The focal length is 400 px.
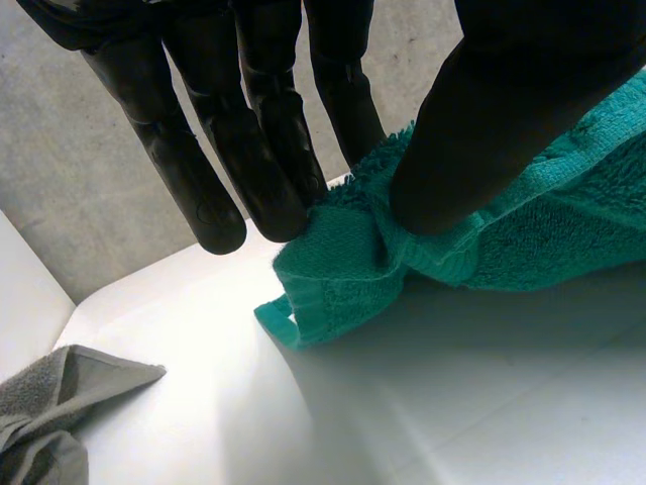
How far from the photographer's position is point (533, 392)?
216mm

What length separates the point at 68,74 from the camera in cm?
55.2

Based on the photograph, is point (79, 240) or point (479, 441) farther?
point (79, 240)

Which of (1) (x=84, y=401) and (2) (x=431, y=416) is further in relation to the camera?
(1) (x=84, y=401)

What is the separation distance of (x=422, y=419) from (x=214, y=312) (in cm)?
26.5

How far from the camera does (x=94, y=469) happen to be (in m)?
0.285

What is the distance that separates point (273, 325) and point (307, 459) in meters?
0.132

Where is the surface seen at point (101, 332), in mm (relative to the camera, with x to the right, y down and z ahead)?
(-275, 108, 486)

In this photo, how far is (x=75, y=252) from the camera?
62.9 cm

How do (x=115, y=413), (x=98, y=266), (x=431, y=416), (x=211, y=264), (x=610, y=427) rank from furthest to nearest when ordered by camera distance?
(x=98, y=266), (x=211, y=264), (x=115, y=413), (x=431, y=416), (x=610, y=427)

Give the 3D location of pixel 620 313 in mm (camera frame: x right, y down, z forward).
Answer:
(181, 42, 240)

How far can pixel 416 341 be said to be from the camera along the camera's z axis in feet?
0.925

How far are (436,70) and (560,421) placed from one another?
0.667 metres

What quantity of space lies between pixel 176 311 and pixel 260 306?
5.76 inches

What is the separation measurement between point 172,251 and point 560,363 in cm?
60.2

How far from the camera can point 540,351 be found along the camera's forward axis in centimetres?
23.8

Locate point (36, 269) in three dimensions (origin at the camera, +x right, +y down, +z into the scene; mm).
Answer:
(-425, 35, 581)

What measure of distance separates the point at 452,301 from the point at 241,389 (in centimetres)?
17.5

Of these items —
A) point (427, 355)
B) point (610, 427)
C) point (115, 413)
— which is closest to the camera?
point (610, 427)

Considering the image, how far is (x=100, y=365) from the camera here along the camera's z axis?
1.225 feet

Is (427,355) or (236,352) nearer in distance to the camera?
(427,355)

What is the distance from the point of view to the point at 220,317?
41.1cm

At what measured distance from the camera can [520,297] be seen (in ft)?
0.923
